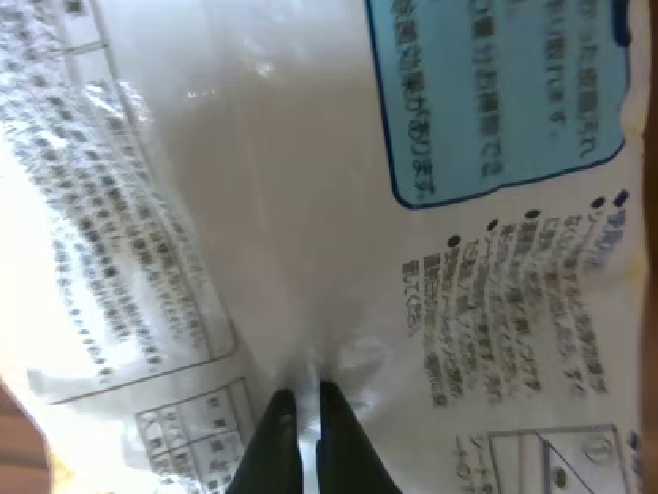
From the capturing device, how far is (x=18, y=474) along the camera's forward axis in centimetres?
12.8

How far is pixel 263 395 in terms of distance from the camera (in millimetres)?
114

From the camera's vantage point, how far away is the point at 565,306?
0.366ft

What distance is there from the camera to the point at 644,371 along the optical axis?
118 millimetres

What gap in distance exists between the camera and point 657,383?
0.119 metres

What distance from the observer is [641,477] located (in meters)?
0.123

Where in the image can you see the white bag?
[264,197]

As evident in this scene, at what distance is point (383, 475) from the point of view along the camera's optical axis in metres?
0.063

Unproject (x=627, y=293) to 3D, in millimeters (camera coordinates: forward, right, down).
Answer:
(113, 63, 10)

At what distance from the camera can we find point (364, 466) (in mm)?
65

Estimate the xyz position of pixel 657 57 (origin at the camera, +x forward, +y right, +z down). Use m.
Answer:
(0.104, 0.063, -0.037)
